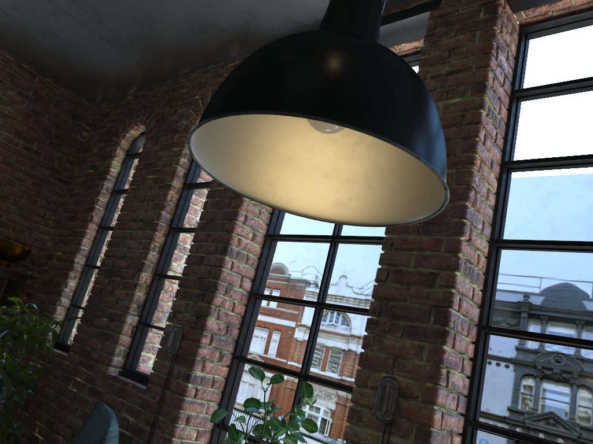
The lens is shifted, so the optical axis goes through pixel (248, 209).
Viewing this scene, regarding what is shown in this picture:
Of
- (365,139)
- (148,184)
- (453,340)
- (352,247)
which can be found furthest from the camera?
(148,184)

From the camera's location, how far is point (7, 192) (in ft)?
13.6

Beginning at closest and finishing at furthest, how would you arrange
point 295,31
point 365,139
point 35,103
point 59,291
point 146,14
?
1. point 365,139
2. point 295,31
3. point 146,14
4. point 59,291
5. point 35,103

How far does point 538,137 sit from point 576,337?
0.81m

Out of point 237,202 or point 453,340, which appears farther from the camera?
point 237,202

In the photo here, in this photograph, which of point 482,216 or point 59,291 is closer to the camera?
point 482,216

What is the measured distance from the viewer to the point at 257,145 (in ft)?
4.15

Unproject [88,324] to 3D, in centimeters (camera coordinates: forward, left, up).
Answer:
(330, 103, -75)

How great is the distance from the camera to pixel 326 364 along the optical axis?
91.8 inches

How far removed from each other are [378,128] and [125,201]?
3001 mm

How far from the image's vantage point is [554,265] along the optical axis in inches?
73.0

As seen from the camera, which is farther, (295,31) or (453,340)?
(295,31)

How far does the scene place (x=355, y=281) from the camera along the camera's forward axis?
2.40 meters

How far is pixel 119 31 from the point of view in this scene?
11.3 ft

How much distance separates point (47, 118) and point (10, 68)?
48 cm

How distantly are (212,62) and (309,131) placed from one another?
238cm

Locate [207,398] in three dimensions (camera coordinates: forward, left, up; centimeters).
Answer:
(255, 20, -95)

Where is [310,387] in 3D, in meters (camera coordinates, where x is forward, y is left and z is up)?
(2.23, -0.27, -0.78)

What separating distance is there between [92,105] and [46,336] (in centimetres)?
246

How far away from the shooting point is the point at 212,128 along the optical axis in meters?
1.13

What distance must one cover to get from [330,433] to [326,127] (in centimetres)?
161

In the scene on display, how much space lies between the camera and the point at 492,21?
6.89 ft

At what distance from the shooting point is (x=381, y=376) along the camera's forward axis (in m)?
1.82
